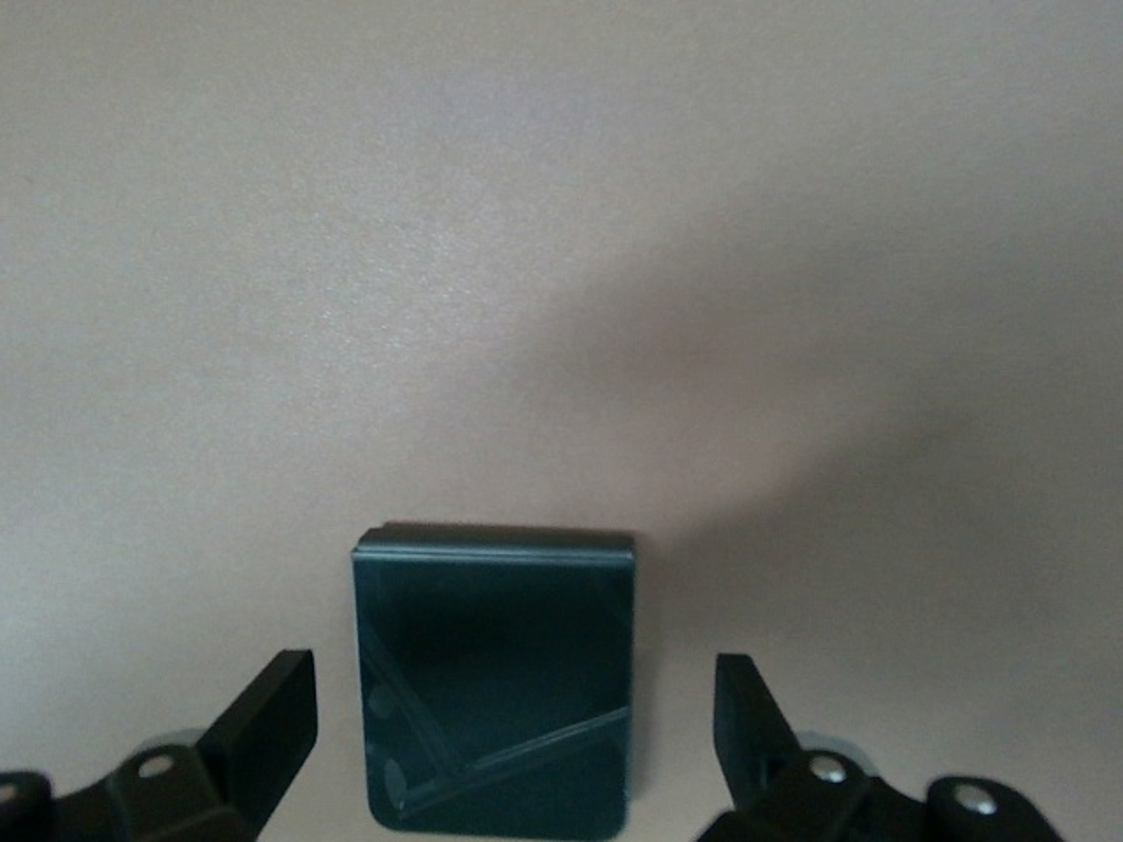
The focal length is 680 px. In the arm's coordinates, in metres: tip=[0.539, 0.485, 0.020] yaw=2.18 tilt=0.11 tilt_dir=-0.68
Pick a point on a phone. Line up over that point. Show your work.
Phone: pixel (493, 685)
Going straight down, the gripper lands at: (530, 642)
Gap right in the picture ≈ -0.010 m
Gap up in the picture ≈ -0.013 m
Picture right, in the arm's axes = (cos(yaw), sin(yaw)) = (cos(2.18), sin(2.18)) = (-0.572, 0.820)
Picture up, in the arm's axes = (-sin(yaw), cos(yaw)) = (-0.820, -0.572)
Move = gap right * picture right + gap up * picture up = -0.010 * (-0.572, 0.820) + (-0.013) * (-0.820, -0.572) = (0.016, -0.001) m
New position = tip + move = (0.539, 0.485) + (0.016, -0.001) = (0.555, 0.484) m
Distance to move = sqrt(0.016^2 + (-0.001)^2) = 0.016 m
Lined up already (within 0.02 m)? 0.016 < 0.02, so yes
